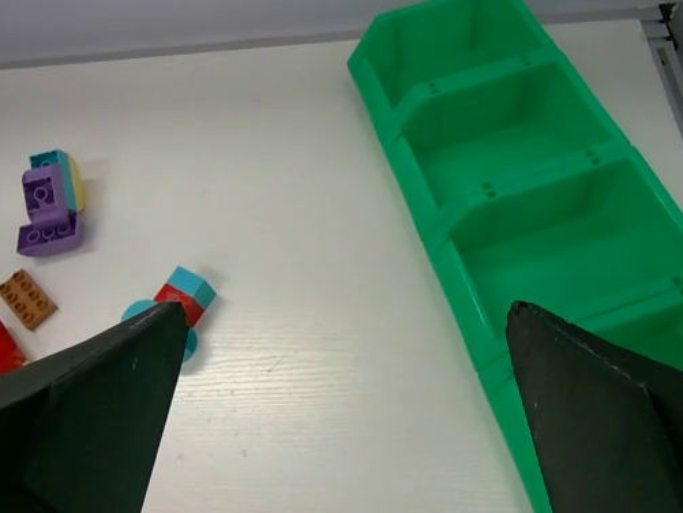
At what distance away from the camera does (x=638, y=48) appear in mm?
572

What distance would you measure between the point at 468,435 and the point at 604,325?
0.431 feet

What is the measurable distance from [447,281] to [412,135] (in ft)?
0.51

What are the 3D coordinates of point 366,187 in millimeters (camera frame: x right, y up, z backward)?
(24, 69, -532)

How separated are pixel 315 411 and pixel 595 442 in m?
0.36

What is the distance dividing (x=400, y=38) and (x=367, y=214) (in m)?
0.20

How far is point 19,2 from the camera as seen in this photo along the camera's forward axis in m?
0.64

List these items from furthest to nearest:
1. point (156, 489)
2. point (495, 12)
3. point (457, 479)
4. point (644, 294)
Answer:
1. point (495, 12)
2. point (156, 489)
3. point (457, 479)
4. point (644, 294)

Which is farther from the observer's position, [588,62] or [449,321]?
[588,62]

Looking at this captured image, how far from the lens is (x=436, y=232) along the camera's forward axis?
0.45m

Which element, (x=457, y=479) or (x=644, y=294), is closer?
(x=644, y=294)

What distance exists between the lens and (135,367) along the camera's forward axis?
119 millimetres

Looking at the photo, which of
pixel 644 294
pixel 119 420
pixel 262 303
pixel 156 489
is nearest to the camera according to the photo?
pixel 119 420

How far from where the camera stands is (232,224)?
0.53 metres

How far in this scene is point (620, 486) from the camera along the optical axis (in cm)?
8.8

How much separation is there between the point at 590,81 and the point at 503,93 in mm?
136

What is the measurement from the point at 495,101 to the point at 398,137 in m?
0.10

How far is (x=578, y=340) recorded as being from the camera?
0.357 ft

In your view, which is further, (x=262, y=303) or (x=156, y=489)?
(x=262, y=303)

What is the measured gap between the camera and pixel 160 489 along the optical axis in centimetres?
42.4

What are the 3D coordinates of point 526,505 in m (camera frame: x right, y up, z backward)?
(0.131, -0.176, -0.383)

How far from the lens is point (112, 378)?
0.11 metres

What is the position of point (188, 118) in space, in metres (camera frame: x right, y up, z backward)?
(-0.176, 0.160, -0.613)
